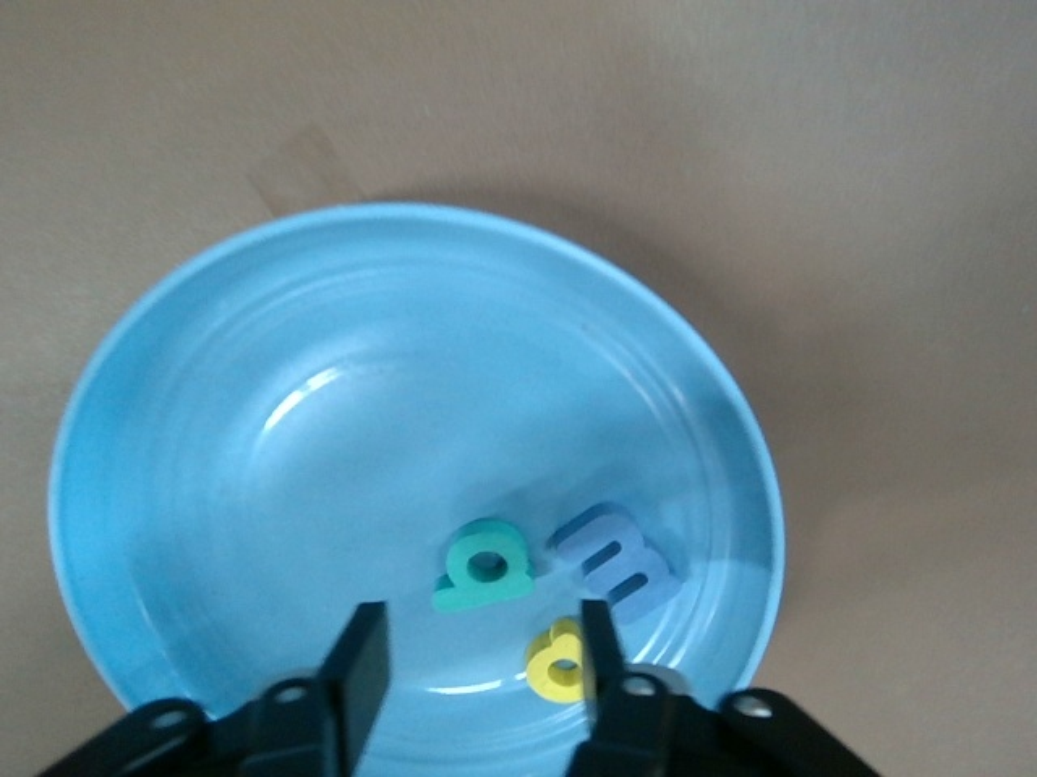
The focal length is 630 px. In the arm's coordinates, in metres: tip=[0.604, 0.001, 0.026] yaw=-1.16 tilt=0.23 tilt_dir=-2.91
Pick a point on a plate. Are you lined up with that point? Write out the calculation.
Plate: pixel (324, 405)
Going straight down, the gripper lands at: (491, 584)
Error right in the picture ≈ -0.045 m
Error up in the picture ≈ 0.054 m
Picture right, in the arm's axes = (cos(yaw), sin(yaw)) = (cos(-1.16), sin(-1.16)) = (0.399, -0.917)
Picture up, in the arm's axes = (-sin(yaw), cos(yaw)) = (0.917, 0.399)
Move = error right × picture right + error up × picture up = -0.045 × (0.399, -0.917) + 0.054 × (0.917, 0.399) = (0.032, 0.063) m
New position = tip + move = (0.604, 0.001) + (0.032, 0.063) = (0.636, 0.064) m
Distance to move = √(0.032² + 0.063²) = 0.071 m
Lined up (within 0.02 m)? 0.071 ≥ 0.02, so no
